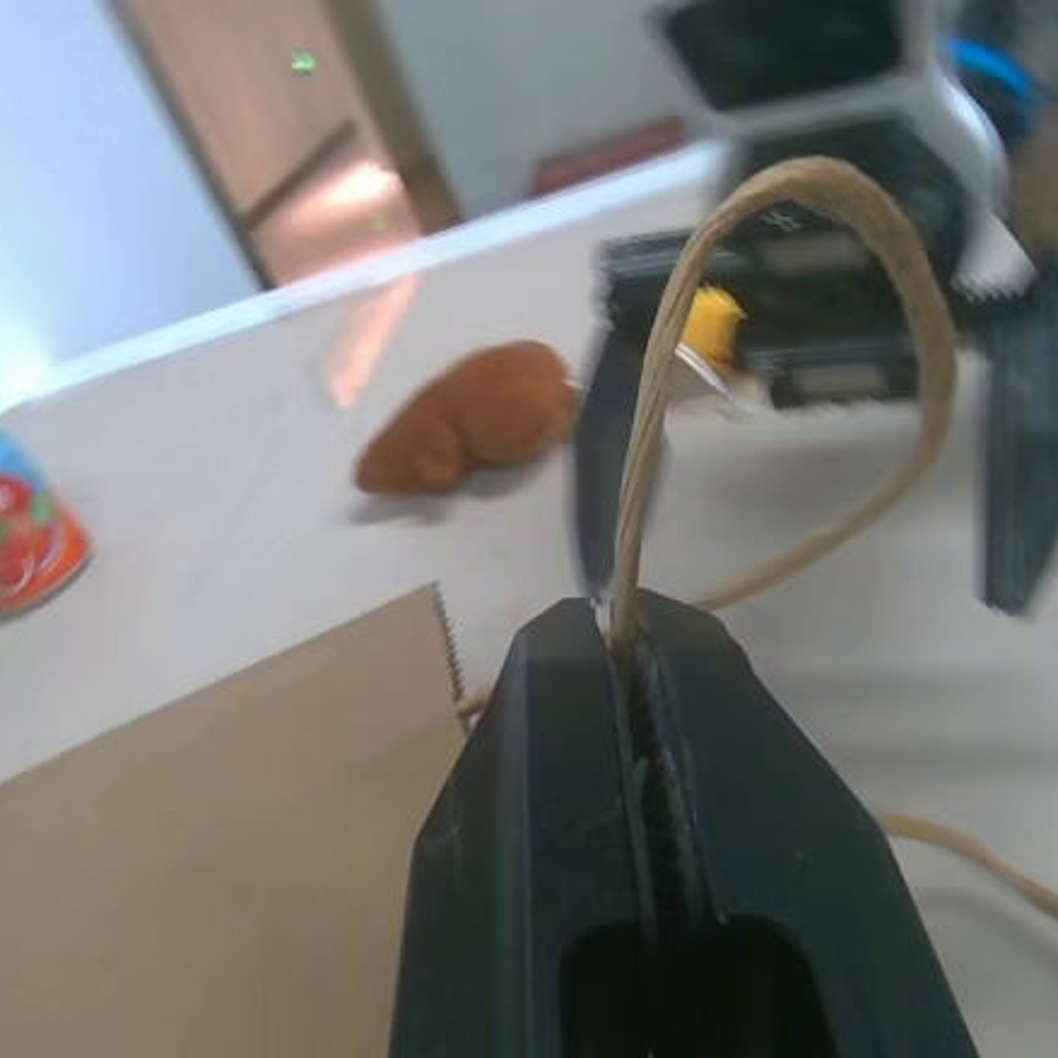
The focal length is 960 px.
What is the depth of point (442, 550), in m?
0.398
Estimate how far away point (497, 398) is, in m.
0.421
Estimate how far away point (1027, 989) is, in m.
0.187
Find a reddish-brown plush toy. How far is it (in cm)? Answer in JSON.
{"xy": [500, 408], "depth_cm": 41.9}
